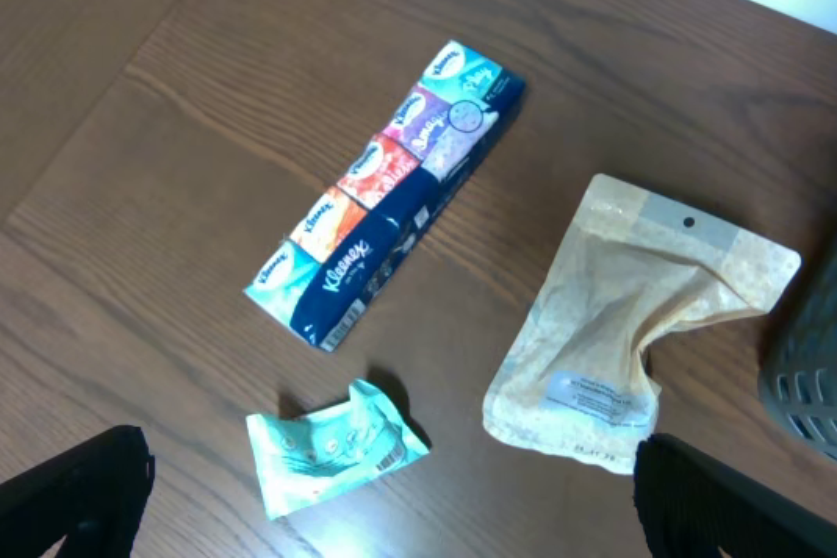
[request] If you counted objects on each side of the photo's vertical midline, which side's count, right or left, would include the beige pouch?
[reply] right
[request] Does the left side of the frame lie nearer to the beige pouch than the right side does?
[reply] no
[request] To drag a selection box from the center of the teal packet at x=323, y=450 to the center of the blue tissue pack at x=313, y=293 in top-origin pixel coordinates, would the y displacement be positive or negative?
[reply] negative
